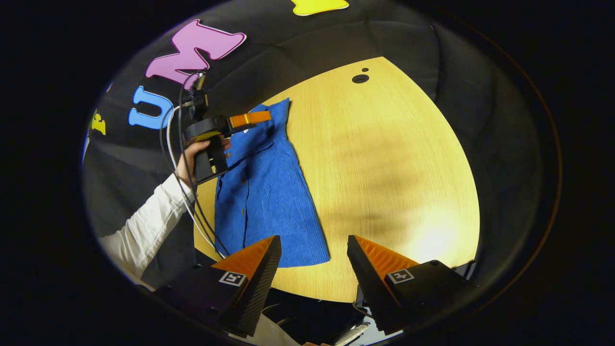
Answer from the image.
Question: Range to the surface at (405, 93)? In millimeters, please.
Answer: 272

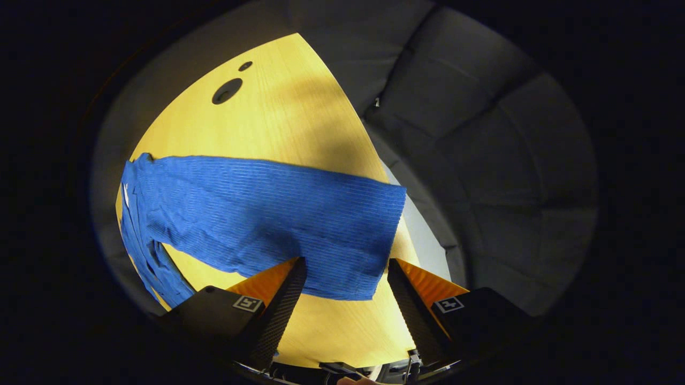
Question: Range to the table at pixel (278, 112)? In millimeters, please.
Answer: 151

